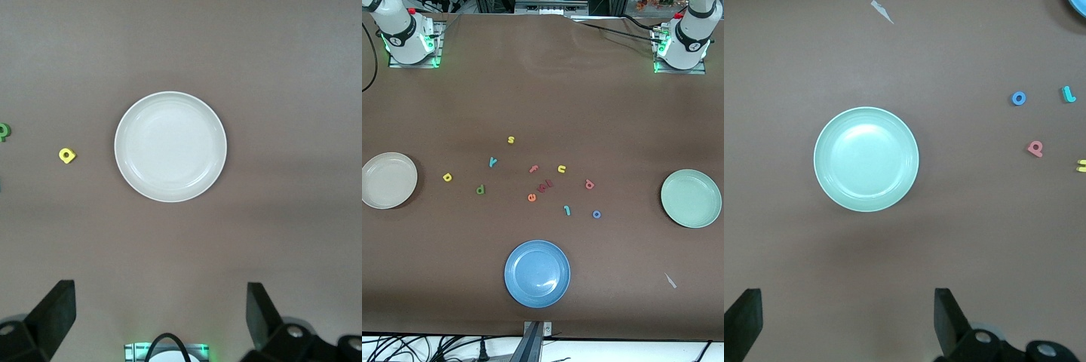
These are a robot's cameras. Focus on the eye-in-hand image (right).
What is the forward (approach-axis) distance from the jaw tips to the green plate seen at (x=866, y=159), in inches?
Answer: 16.3
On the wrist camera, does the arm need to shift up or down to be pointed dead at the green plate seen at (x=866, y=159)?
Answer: up
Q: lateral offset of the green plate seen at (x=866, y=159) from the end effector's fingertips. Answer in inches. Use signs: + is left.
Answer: -0.3
